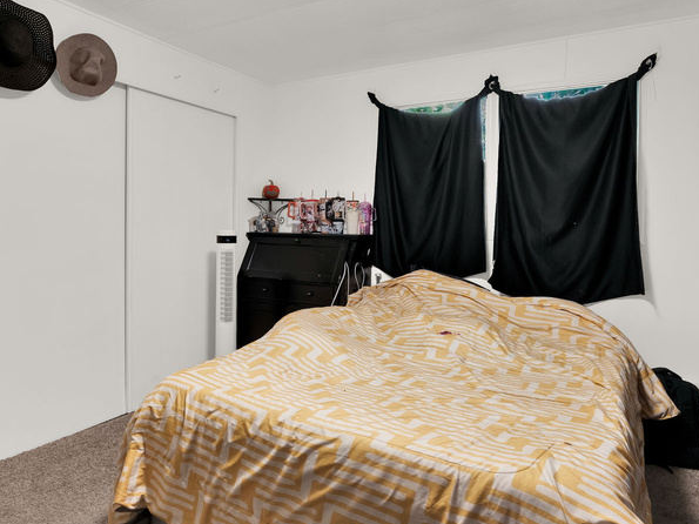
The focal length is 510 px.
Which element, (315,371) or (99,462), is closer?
(315,371)

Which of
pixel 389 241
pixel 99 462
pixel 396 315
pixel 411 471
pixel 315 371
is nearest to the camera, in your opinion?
pixel 411 471

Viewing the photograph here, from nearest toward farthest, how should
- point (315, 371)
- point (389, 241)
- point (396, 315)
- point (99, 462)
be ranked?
1. point (315, 371)
2. point (99, 462)
3. point (396, 315)
4. point (389, 241)

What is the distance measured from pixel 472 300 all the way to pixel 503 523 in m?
1.88

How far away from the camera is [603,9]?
8.97 feet

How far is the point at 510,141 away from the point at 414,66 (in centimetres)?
94

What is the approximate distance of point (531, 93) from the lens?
10.7 feet

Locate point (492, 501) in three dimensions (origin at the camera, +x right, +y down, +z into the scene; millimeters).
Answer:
(343, 572, 1289)

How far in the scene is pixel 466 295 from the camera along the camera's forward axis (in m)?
3.11

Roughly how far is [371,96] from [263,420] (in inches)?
109

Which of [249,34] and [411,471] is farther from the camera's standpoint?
[249,34]

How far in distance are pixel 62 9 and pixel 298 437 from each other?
260 centimetres

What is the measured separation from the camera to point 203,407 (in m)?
1.75

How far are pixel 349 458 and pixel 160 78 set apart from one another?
2.79m

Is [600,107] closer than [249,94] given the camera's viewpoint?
Yes

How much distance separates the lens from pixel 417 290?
10.7 ft

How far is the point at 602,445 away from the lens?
147 cm

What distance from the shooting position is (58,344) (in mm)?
2781

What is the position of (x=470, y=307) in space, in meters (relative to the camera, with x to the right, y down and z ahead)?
(0.70, 0.25, 3.01)

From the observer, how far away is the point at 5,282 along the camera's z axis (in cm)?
251

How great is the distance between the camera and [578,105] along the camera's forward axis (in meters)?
3.06

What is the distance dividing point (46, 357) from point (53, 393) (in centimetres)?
21

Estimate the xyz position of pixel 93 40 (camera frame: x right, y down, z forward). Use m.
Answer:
(-1.46, -1.26, 2.74)
